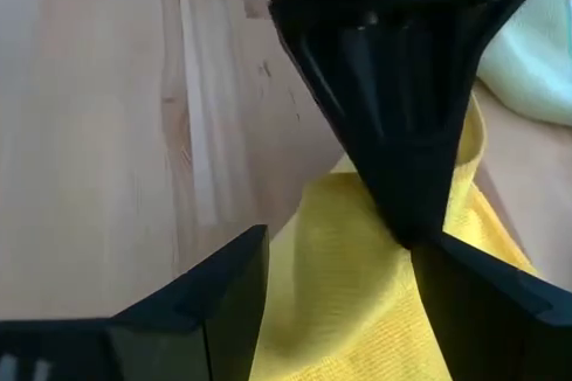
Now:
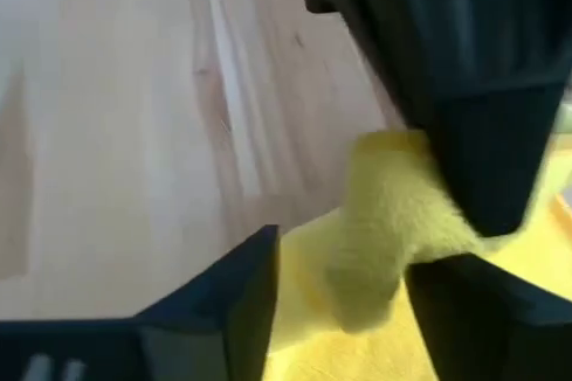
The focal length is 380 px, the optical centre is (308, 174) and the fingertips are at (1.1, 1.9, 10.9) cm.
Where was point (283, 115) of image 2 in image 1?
[245, 143]
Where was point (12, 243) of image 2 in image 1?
out of view
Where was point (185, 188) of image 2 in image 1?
[141, 213]
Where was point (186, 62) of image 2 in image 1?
[154, 89]
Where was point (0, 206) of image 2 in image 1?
out of view
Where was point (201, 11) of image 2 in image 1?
[174, 39]
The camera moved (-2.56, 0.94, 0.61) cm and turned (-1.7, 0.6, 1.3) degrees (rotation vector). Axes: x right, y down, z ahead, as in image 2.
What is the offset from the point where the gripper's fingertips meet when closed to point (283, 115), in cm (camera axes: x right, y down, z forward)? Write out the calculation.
In image 1: (245, 143)
Lens distortion: small
With the camera's turn undone = (245, 143) rotated by (1.7, -0.6, -1.3) degrees = (240, 133)
Shift in x = 240 − 283 = -43 px
Pixels from centre = 240 − 308 = -68 px
Depth = (focal length × move right − pixels from centre × move ahead) / shift = (380 × (-2.56) − (-68) × 0.61) / (-43) = (-972.8 − (-41.48)) / (-43) = -931.32 / (-43) = 21.7 cm
Right of the camera = (x − centre x) × depth / focal length = (283 − 308) × 21.7 / 380 = -1.4 cm
Down from the camera = (y − centre y) × depth / focal length = (115 − 174) × 21.7 / 380 = -3.4 cm
From the fingertips = (right, down, depth) − fingertips = (-1.4, -3.4, 21.7) − (1.1, 1.9, 10.9) = (-2.5, -5.3, 10.8) cm
Between the fingers? no
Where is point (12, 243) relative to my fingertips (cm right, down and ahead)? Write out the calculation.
In image 1: out of view, so can't triangulate
Estimated depth ≈ 15.7 cm
Right of the camera ≈ -12.4 cm
Down from the camera ≈ 2.9 cm
From the fingertips = (right, down, depth) − fingertips = (-12.4, 2.9, 15.7) − (1.1, 1.9, 10.9) = (-13.5, 1.0, 4.8) cm
Between the fingers? no
